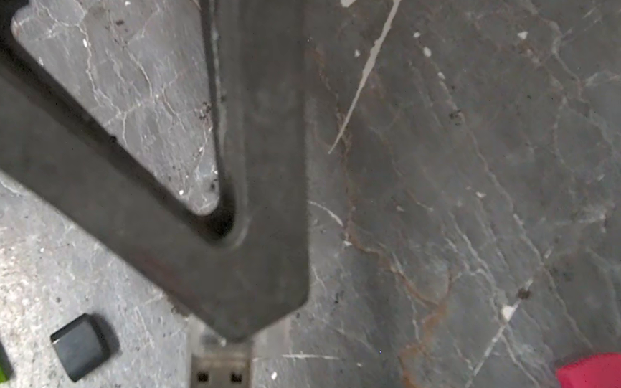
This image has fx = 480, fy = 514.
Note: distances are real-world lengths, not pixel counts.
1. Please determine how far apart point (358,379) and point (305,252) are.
104 mm
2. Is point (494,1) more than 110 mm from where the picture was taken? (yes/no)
Yes
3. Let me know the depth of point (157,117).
175 mm
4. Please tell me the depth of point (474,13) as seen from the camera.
196 mm
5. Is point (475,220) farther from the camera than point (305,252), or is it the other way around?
Point (475,220)
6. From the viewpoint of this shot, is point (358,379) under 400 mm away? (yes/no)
Yes
